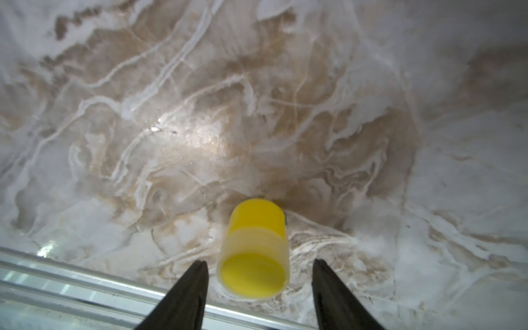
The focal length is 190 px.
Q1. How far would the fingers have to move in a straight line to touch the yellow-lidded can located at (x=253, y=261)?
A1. around 1.8 cm

